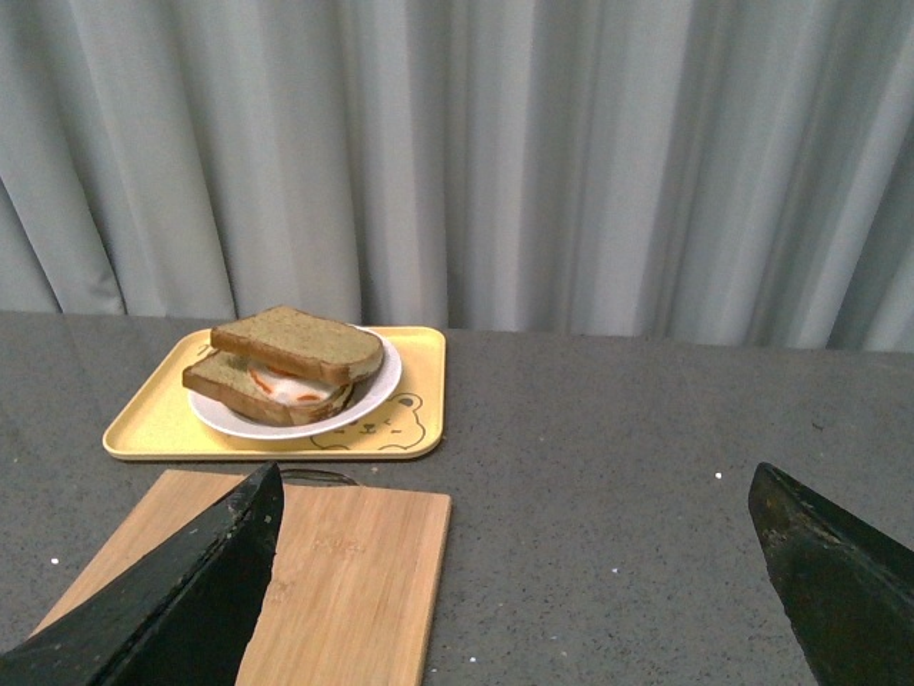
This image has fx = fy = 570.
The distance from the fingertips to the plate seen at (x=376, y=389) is 44.5cm.
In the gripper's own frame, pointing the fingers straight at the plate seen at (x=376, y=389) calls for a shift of 8.6cm to the left and 23.1cm down.
